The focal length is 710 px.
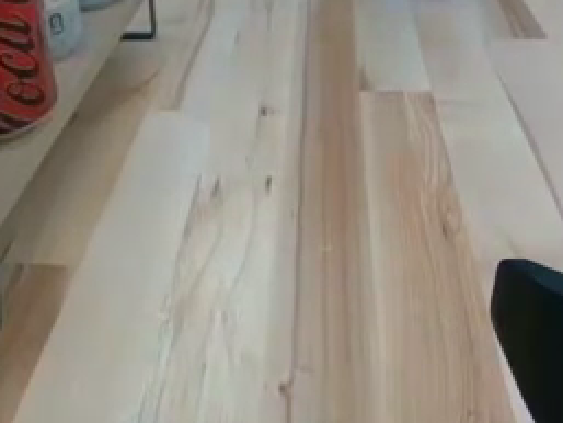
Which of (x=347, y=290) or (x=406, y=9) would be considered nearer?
(x=347, y=290)

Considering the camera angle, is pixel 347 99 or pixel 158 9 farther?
pixel 158 9

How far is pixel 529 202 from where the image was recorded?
378mm

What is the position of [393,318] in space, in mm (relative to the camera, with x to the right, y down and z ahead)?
(46, 45, 312)

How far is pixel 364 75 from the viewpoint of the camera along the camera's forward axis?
49.2 cm

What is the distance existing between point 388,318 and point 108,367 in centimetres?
11.9

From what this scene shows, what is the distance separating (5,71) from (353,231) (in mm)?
183

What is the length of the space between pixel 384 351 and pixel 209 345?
7.1 centimetres

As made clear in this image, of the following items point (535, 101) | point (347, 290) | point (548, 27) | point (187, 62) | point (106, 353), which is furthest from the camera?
point (548, 27)

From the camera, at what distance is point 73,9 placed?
40.6 centimetres

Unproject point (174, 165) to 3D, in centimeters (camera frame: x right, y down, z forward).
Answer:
(-6.2, -2.6, 40.4)

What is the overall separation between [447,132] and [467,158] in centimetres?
2.8

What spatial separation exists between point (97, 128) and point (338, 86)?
0.532 ft

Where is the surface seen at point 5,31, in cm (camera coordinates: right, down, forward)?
(-12.3, -8.0, 30.0)

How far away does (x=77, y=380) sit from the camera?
11.04 inches

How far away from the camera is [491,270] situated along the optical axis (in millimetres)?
338

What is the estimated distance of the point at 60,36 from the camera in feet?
1.316

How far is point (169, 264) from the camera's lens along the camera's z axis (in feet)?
1.103

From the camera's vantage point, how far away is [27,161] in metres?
0.320

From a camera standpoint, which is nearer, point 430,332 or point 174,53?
point 430,332

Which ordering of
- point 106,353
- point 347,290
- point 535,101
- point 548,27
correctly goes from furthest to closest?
point 548,27, point 535,101, point 347,290, point 106,353

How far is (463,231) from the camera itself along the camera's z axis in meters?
0.359

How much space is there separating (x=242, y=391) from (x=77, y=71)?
0.698 ft
